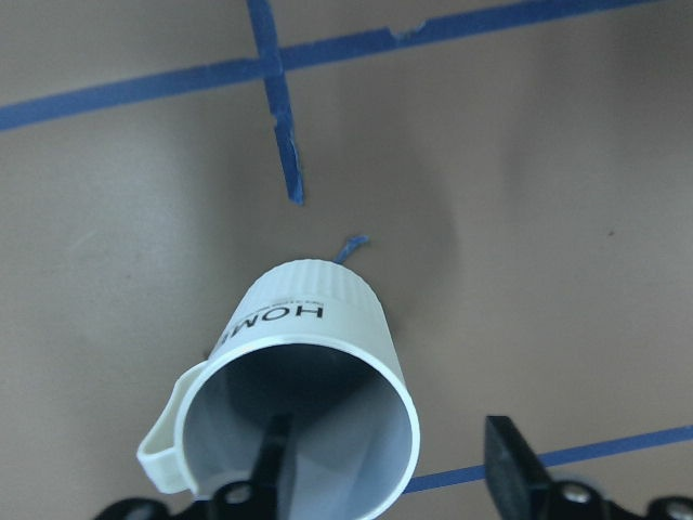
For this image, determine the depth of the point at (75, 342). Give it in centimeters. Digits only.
26.5
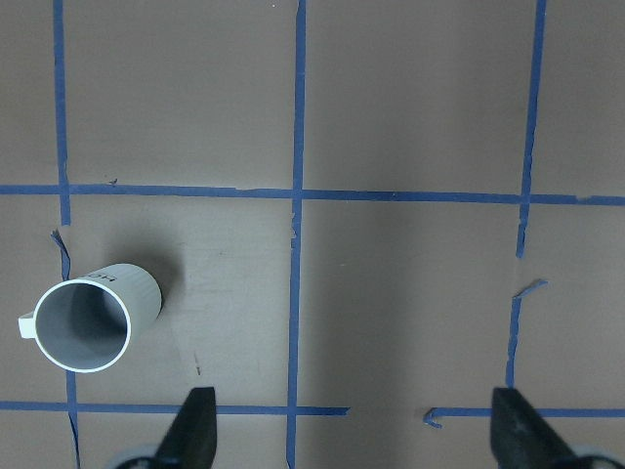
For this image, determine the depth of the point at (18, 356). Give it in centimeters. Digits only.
48.7
